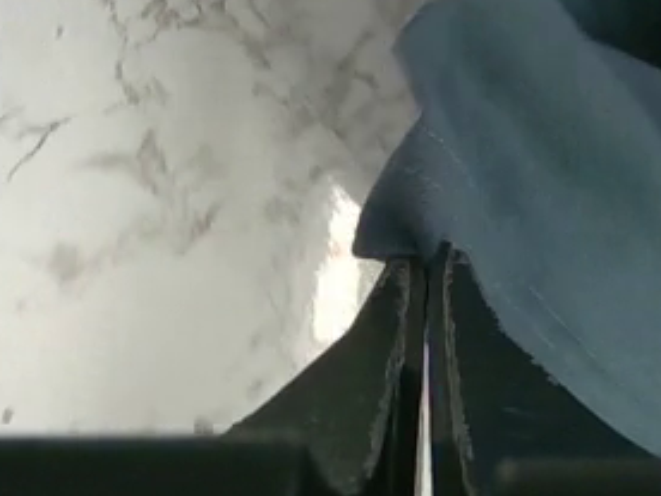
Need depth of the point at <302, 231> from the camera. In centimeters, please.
22.0

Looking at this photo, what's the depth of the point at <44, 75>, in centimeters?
19.4

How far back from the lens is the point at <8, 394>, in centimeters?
22.1

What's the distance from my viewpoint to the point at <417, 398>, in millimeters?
94

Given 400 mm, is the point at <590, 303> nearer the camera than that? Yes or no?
yes

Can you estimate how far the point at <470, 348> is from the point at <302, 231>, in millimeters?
121

